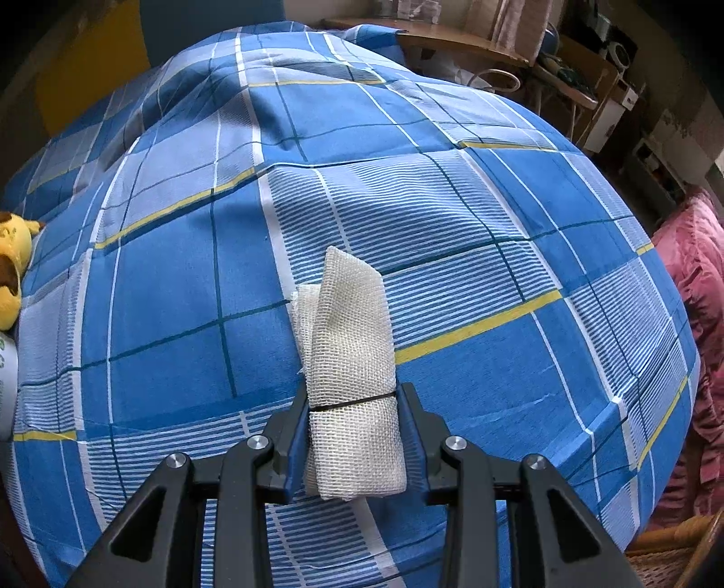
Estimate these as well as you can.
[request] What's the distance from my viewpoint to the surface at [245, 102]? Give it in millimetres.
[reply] Around 212 mm.
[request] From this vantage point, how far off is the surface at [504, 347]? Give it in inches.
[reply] Around 5.5 in.
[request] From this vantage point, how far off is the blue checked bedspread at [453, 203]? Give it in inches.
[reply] Around 6.9 in.
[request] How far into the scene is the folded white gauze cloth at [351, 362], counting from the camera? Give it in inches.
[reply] Around 4.2 in.
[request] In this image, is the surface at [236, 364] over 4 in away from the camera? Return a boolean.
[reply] True
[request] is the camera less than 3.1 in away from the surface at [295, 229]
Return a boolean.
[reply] False
